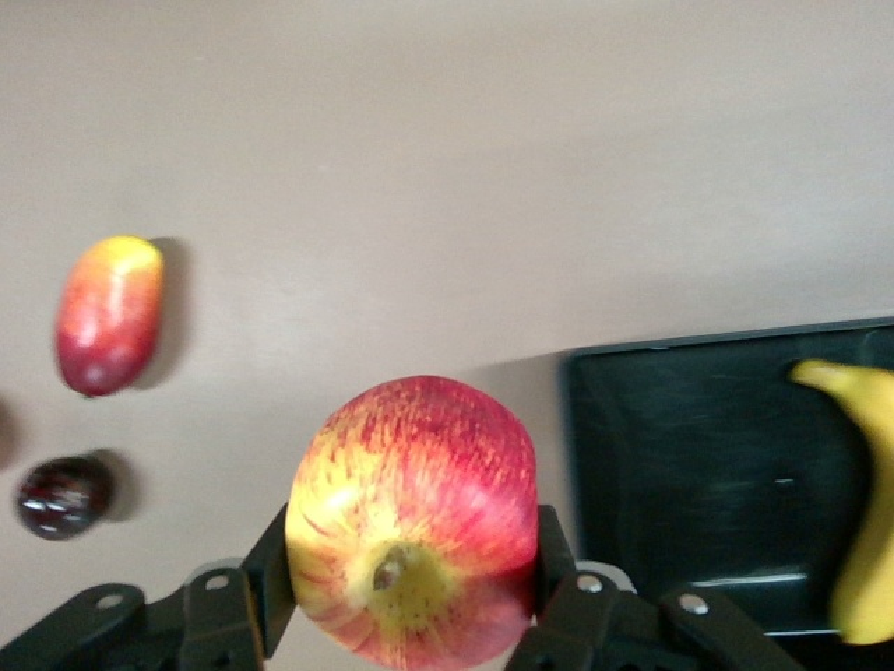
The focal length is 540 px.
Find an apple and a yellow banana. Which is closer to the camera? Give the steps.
Apple: at (411, 516), depth ≈ 12.1 cm
Yellow banana: at (861, 604), depth ≈ 34.7 cm
Compare the depths: 12.1 < 34.7
Closer: apple
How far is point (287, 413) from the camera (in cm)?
41.4
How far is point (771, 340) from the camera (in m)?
0.371
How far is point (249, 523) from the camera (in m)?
0.424
